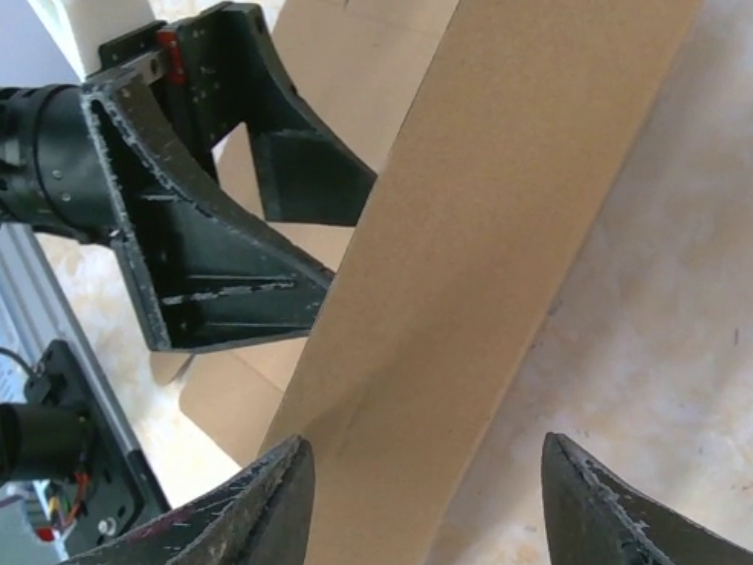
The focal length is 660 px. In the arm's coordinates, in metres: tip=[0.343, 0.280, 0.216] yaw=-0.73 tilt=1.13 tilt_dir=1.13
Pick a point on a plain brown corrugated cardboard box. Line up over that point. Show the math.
Plain brown corrugated cardboard box: pixel (555, 54)
Going straight down, the gripper lands at: (476, 451)
Offset right in the image ≈ 0.033 m
Offset up in the image ≈ 0.087 m
Image right, in the arm's axes = (cos(yaw), sin(yaw)) = (cos(-0.73), sin(-0.73)) = (0.745, -0.667)
Image up, in the arm's axes = (-sin(yaw), cos(yaw)) = (0.667, 0.745)
Move = offset right × image right + offset up × image up = 0.033 × (0.745, -0.667) + 0.087 × (0.667, 0.745) = (0.083, 0.043) m
Goal = tip + move = (0.343, 0.280) + (0.083, 0.043) = (0.426, 0.323) m
Distance to move = √(0.083² + 0.043²) = 0.093 m
Lined up to begin with (within 0.02 m)? 0.093 ≥ 0.02, so no
